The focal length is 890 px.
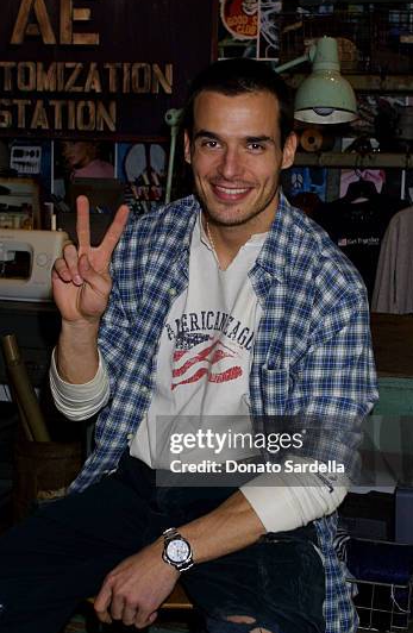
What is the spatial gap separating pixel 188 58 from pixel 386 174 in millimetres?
1294

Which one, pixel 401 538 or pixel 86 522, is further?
pixel 401 538

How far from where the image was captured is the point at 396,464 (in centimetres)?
463

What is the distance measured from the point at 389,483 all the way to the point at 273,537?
9.36ft

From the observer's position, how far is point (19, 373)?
3387mm

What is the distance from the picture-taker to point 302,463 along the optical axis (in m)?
1.75

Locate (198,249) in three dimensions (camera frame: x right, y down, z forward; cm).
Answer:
(-2, -16, 216)

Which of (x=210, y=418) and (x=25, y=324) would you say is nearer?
(x=210, y=418)

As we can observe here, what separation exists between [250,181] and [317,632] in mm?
971

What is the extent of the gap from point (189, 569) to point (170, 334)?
58 centimetres

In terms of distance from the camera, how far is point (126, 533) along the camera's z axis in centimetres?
194

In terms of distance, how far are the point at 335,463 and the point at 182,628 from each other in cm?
74

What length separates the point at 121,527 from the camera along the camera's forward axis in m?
1.95

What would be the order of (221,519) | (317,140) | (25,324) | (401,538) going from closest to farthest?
(221,519) < (401,538) < (25,324) < (317,140)

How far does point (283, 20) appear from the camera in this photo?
4.84m

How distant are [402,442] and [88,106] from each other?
8.60 ft

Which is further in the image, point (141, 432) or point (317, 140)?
point (317, 140)

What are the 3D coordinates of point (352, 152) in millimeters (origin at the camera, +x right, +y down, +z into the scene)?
(740, -827, 4481)

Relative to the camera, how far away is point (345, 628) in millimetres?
1882

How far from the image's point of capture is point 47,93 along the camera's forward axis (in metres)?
5.30

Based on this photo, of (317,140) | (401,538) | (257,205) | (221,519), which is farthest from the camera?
(317,140)

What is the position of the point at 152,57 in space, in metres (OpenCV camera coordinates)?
(-0.31, -1.48, 5.10)

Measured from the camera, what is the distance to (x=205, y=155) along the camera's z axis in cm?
204
